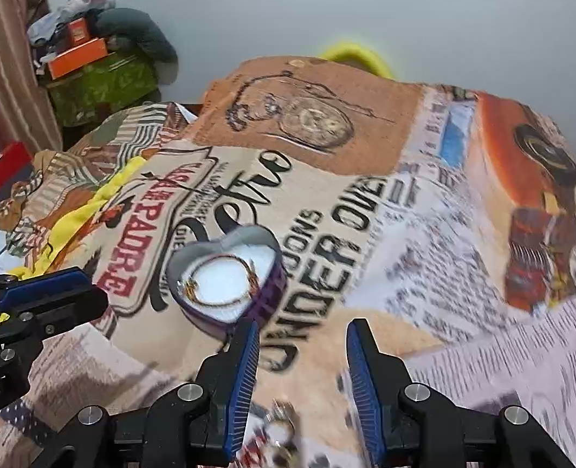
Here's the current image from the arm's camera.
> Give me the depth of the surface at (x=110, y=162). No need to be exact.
around 90cm
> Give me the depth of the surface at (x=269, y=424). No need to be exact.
around 19cm
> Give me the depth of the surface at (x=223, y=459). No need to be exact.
around 6cm
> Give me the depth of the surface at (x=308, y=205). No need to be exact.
around 36cm
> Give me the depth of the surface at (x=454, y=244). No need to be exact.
around 33cm
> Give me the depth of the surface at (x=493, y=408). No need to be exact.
around 19cm
